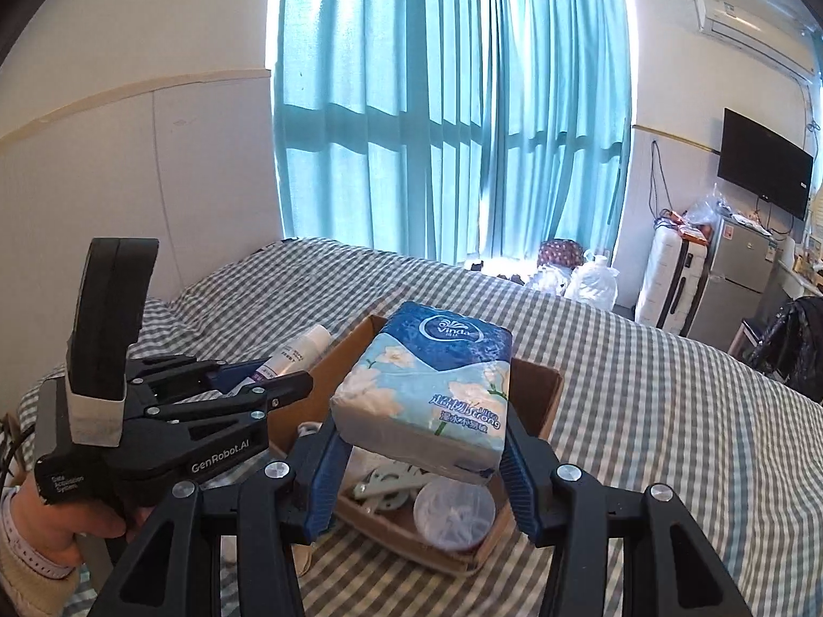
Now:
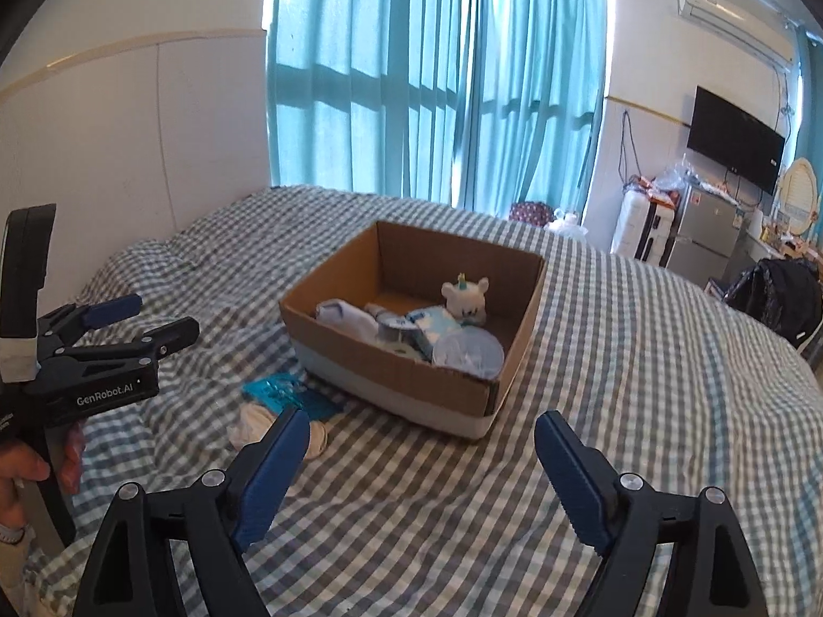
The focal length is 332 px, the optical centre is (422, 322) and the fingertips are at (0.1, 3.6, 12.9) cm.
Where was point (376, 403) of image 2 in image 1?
[362, 531]
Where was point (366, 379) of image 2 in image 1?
[346, 518]
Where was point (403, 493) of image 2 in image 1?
out of view
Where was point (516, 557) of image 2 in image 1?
out of view
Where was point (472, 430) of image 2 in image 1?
[457, 574]
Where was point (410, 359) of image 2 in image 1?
[388, 521]
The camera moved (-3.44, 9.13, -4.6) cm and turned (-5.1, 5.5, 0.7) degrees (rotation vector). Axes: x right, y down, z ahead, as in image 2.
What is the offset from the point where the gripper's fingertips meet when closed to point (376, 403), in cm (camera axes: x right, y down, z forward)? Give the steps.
In image 1: (362, 531)
Lens distortion: too large to triangulate
Depth by eye ≈ 31.2 cm
Right of the camera ≈ -4.4 cm
Down from the camera ≈ 7.9 cm
From the fingertips = (right, down, depth) - fingertips = (-4.4, 7.9, 31.2) - (0.1, 3.6, 12.9) = (-4.5, 4.3, 18.3) cm
Would the fingertips close on that exact spot? no
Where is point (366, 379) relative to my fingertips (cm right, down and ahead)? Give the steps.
In image 1: (346, 518)
Lens distortion: too large to triangulate
Depth by eye ≈ 28.7 cm
Right of the camera ≈ -5.0 cm
Down from the camera ≈ 5.1 cm
From the fingertips = (right, down, depth) - fingertips = (-5.0, 5.1, 28.7) - (0.1, 3.6, 12.9) = (-5.1, 1.5, 15.8) cm
Would the fingertips close on that exact spot? no
